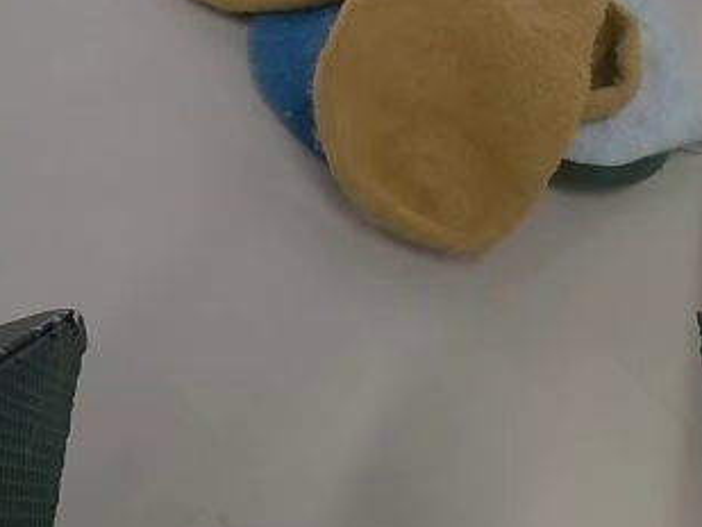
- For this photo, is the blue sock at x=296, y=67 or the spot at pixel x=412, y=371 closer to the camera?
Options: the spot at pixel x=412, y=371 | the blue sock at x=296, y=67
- the spot at pixel x=412, y=371
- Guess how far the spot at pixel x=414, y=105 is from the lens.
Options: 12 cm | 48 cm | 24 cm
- 24 cm
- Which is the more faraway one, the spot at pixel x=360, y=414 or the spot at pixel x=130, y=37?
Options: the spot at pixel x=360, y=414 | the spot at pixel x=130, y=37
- the spot at pixel x=130, y=37
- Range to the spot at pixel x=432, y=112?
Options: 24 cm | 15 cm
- 24 cm
